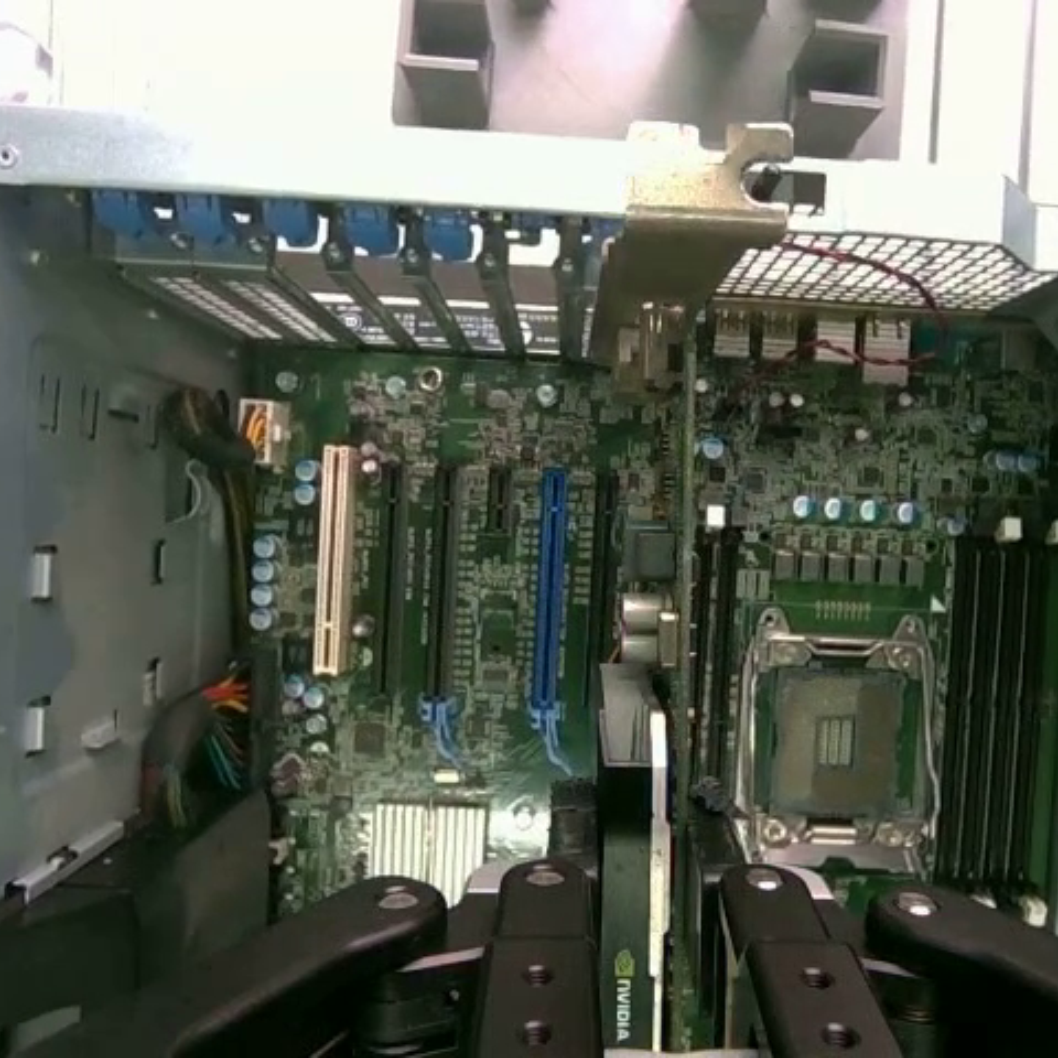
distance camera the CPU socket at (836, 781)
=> 34.0 cm or so.
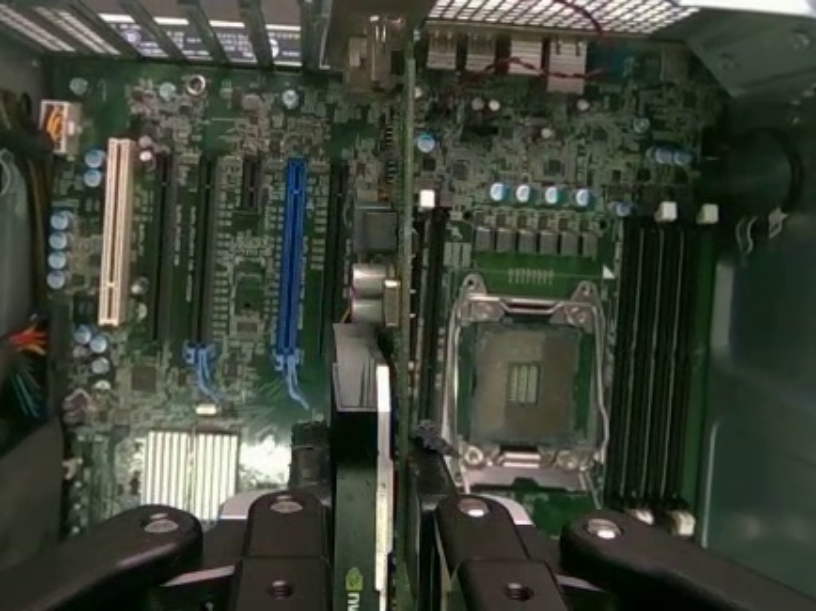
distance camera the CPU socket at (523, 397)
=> 35.6 cm or so.
